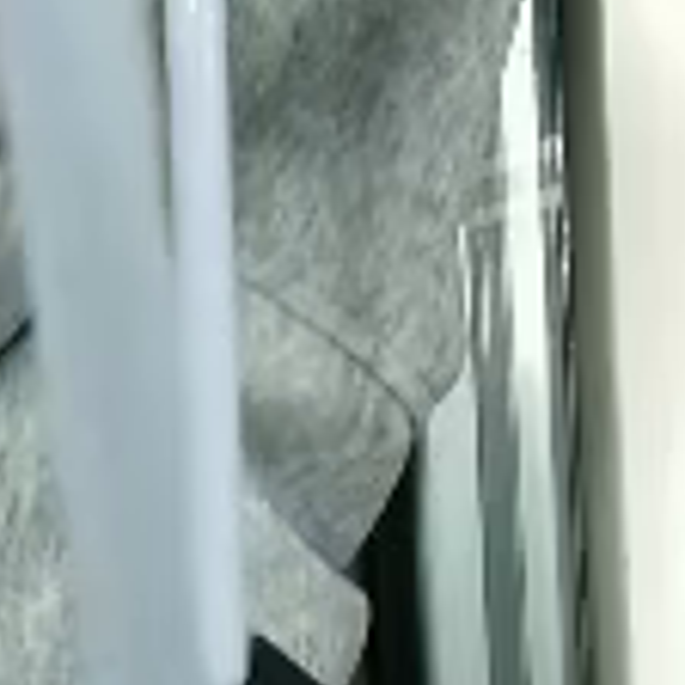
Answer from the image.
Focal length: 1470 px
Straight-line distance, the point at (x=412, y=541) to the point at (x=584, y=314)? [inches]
2.3 inches
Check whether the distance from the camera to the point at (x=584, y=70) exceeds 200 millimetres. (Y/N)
Y
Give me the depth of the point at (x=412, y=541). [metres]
0.286 metres
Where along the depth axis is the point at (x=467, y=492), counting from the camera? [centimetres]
29.0 centimetres
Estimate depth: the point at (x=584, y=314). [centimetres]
30.1 centimetres
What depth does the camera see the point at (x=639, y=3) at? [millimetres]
309 millimetres
